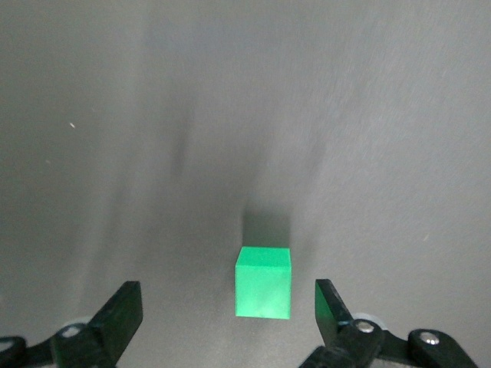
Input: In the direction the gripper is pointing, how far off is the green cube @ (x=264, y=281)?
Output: 0.019 meters
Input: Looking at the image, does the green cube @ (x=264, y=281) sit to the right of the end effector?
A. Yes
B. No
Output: A.
